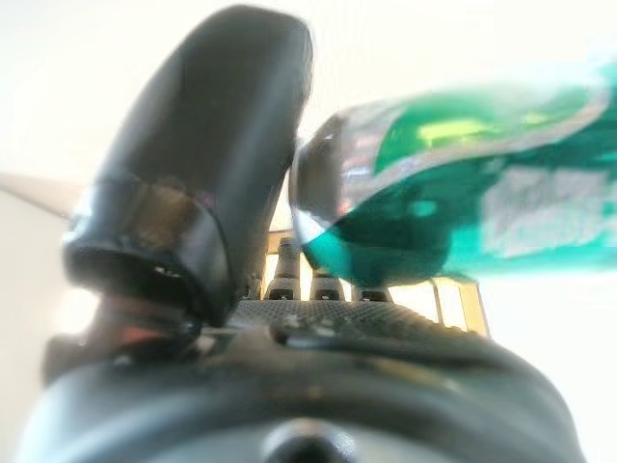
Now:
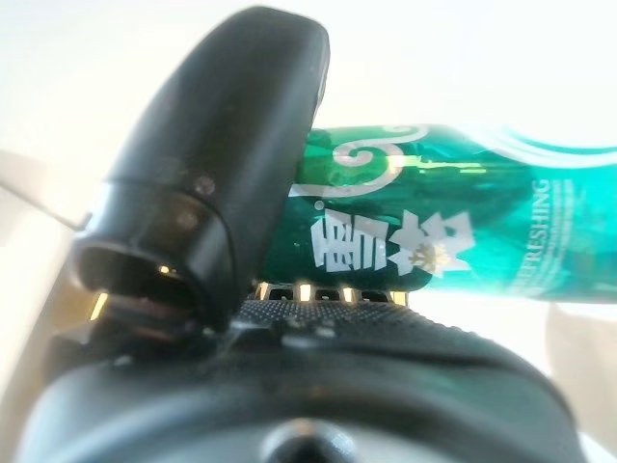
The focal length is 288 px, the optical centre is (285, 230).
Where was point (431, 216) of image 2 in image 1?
moved
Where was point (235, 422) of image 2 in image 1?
on the gripper
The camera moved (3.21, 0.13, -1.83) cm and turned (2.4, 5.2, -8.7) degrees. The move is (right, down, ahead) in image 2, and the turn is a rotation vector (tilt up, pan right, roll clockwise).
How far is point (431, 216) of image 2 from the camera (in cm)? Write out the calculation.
Match in image 1: it moved, so can't triangulate
Estimated depth ≈ 8.3 cm
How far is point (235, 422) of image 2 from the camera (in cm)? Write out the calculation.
Match in image 1: it moves with the camera, so can't triangulate
Estimated depth ≈ 4.7 cm
